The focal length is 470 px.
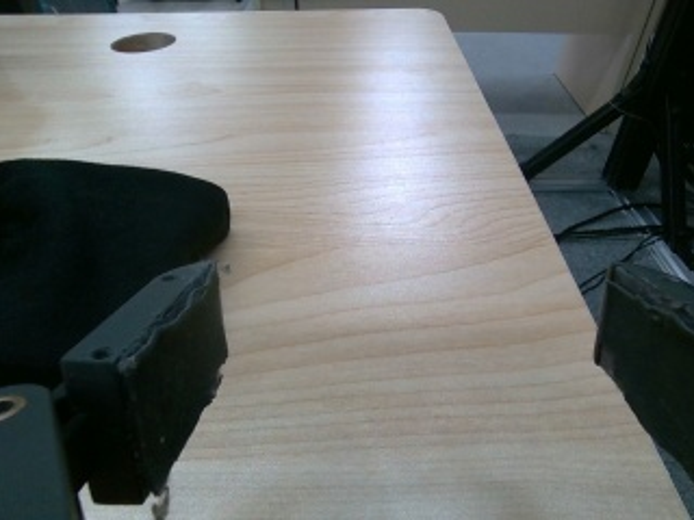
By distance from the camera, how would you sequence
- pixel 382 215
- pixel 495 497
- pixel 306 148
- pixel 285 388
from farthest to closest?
1. pixel 306 148
2. pixel 382 215
3. pixel 285 388
4. pixel 495 497

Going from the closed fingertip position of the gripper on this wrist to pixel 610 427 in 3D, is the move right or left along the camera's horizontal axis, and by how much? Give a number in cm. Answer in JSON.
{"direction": "right", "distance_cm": 5.9}

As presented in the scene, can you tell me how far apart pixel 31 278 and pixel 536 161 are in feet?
3.96

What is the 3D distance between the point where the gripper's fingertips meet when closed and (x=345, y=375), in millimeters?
46

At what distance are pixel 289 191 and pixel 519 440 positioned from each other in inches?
5.68

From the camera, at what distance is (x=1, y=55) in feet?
1.22

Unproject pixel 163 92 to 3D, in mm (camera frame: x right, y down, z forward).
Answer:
(-119, -109, 312)

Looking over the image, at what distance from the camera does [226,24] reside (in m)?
0.42

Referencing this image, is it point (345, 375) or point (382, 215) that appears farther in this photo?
point (382, 215)

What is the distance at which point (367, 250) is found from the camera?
0.19m

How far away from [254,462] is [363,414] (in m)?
0.03

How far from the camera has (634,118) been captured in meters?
1.04

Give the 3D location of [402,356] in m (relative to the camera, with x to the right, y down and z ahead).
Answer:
(0.018, 0.031, 0.149)

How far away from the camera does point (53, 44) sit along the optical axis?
39.0 cm

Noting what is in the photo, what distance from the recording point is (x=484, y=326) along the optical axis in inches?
6.13

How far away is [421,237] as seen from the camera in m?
0.19

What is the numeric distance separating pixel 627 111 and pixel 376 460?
116.8 centimetres

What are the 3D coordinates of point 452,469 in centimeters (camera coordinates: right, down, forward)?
(2.8, 5.5, 12.1)

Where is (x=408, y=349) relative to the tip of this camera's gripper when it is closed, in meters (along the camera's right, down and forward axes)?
(0.005, 0.022, 0.039)

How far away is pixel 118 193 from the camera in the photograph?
0.17 meters

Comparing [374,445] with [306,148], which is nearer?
[374,445]

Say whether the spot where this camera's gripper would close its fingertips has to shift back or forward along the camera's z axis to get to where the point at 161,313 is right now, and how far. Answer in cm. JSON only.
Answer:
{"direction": "back", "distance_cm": 3.8}

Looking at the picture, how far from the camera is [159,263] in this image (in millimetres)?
156

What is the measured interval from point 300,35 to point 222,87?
0.381ft

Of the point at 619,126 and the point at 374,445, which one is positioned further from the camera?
the point at 619,126

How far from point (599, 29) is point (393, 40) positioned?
45.01 inches

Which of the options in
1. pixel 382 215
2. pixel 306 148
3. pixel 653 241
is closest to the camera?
pixel 382 215
